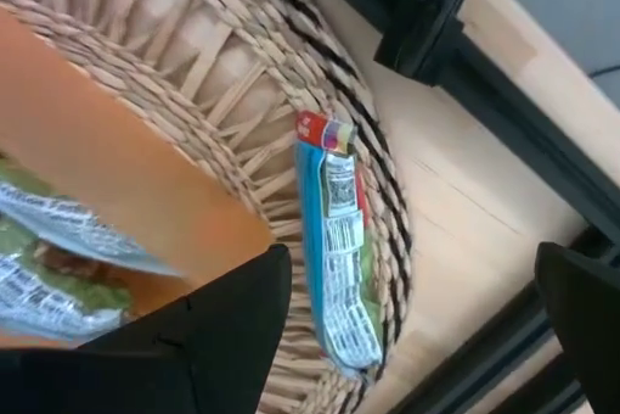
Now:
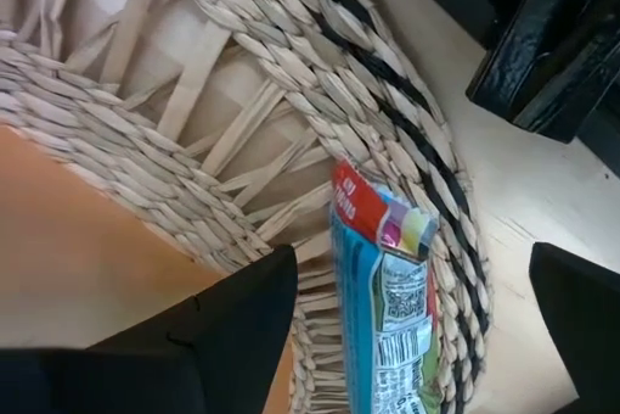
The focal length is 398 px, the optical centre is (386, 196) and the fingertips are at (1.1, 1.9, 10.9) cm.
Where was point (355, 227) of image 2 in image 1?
[308, 140]
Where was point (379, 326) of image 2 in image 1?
[326, 213]
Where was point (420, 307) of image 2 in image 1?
[352, 197]
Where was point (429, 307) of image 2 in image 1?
[359, 202]
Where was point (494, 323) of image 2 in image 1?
[415, 244]
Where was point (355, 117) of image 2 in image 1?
[311, 84]
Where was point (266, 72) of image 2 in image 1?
[254, 53]
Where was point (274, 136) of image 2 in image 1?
[257, 98]
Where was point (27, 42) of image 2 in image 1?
[101, 33]
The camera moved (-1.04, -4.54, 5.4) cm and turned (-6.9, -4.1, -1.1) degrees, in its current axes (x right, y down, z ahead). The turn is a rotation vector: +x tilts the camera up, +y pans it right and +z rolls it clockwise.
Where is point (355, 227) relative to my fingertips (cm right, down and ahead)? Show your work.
In image 1: (308, 140)
Lens distortion: small
Corrected for the turn = (308, 140) rotated by (6.9, 4.1, 1.1) degrees = (337, 90)
Disparity in y = 90 - 227 = -137 px
Pixels from centre = 90 - 196 = -106 px
Depth = (focal length × move down - pixels from centre × move ahead) / disparity = (398 × (-4.54) - (-106) × 5.4) / (-137) = (-1806.92 - (-572.4)) / (-137) = -1234.52 / (-137) = 9.0 cm
Right of the camera = (x - centre x) × depth / focal length = (355 - 386) × 9.0 / 398 = -0.7 cm
Down from the camera = (y - centre y) × depth / focal length = (227 - 196) × 9.0 / 398 = 0.7 cm
Offset = (right, down, depth) - fingertips = (-0.7, 0.7, 9.0) - (1.1, 1.9, 10.9) = (-1.8, -1.2, -1.9) cm
Is that point where the fingertips would close? maybe
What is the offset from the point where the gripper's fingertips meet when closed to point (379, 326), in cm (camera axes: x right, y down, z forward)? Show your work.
In image 1: (326, 213)
Lens distortion: small
Corrected for the turn = (326, 213) rotated by (6.9, 4.1, 1.1) degrees = (355, 164)
Disparity in y = 164 - 326 = -162 px
Pixels from centre = 164 - 196 = -32 px
Depth = (focal length × move down - pixels from centre × move ahead) / disparity = (398 × (-4.54) - (-32) × 5.4) / (-162) = (-1806.92 - (-172.8)) / (-162) = -1634.12 / (-162) = 10.1 cm
Right of the camera = (x - centre x) × depth / focal length = (379 - 386) × 10.1 / 398 = -0.2 cm
Down from the camera = (y - centre y) × depth / focal length = (326 - 196) × 10.1 / 398 = 3.3 cm
Offset = (right, down, depth) - fingertips = (-0.2, 3.3, 10.1) - (1.1, 1.9, 10.9) = (-1.3, 1.4, -0.8) cm
Is that point where the fingertips would close? maybe
